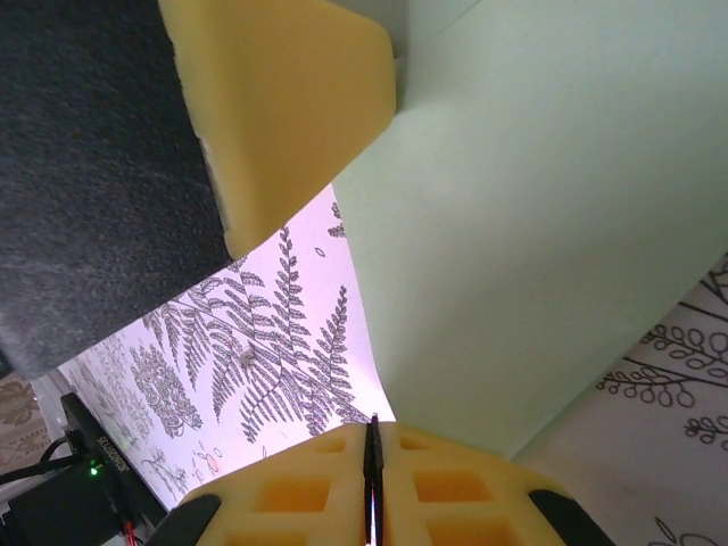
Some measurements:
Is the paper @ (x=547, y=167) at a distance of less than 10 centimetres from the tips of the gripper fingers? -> Yes.
